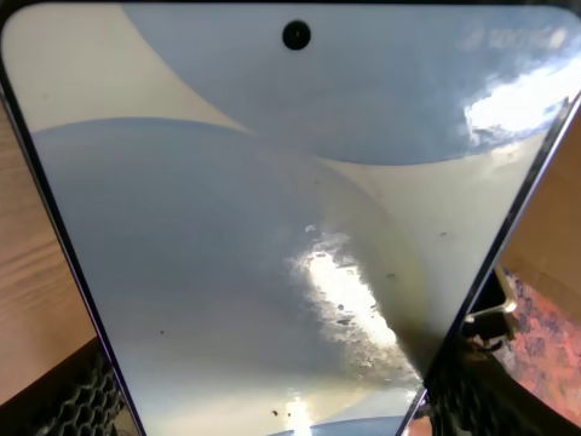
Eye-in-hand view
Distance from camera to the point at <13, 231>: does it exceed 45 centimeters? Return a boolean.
False
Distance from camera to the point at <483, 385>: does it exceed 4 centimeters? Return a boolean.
True
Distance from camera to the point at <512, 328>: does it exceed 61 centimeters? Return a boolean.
False
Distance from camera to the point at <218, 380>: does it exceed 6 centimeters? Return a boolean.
True
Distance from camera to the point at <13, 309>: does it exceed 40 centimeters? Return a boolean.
False
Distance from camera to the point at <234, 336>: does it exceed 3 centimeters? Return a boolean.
True
